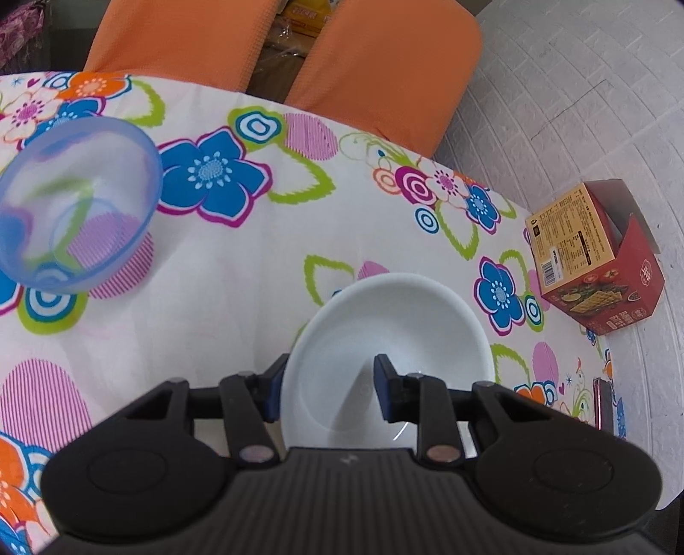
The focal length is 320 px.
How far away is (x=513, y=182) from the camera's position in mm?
663

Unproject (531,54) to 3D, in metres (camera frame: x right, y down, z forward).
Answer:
(0.481, -0.620, 0.590)

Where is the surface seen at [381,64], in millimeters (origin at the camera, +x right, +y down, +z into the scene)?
(61, -469, 560)

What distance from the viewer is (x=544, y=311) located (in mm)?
336

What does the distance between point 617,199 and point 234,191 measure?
424 millimetres

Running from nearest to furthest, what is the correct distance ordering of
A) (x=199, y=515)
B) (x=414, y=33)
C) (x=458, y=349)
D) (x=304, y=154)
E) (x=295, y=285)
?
1. (x=199, y=515)
2. (x=458, y=349)
3. (x=295, y=285)
4. (x=304, y=154)
5. (x=414, y=33)

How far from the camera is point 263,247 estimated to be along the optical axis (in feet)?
0.61

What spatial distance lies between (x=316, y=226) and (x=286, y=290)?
54mm

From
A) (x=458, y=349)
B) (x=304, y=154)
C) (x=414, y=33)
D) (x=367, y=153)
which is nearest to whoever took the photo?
(x=458, y=349)

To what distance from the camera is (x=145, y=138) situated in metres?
0.12

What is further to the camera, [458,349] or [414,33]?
[414,33]

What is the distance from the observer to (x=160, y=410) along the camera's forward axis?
78 millimetres

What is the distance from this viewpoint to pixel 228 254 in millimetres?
174

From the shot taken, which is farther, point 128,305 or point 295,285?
point 295,285

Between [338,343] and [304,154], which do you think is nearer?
[338,343]

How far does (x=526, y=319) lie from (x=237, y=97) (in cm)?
35.6

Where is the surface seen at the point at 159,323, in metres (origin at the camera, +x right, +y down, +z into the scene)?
(-0.099, 0.020, 0.140)

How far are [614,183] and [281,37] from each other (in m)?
0.83

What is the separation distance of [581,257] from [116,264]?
413 mm

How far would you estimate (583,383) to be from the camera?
336mm

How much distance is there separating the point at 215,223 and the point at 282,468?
15.8cm

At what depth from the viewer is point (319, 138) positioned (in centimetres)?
25.1

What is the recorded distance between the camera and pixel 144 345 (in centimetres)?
13.2
